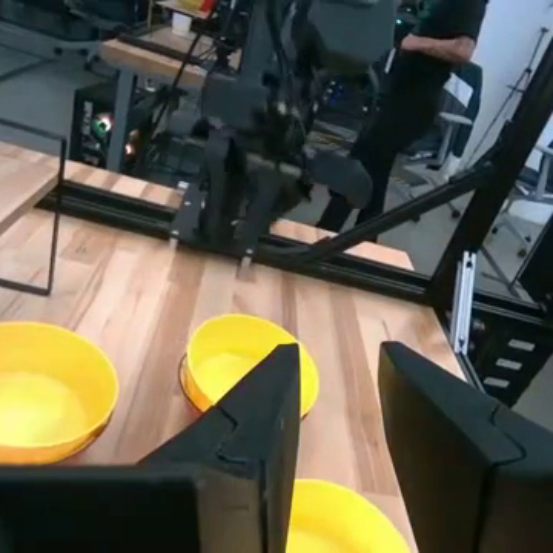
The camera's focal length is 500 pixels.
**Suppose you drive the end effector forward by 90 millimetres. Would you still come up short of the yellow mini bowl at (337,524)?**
Yes

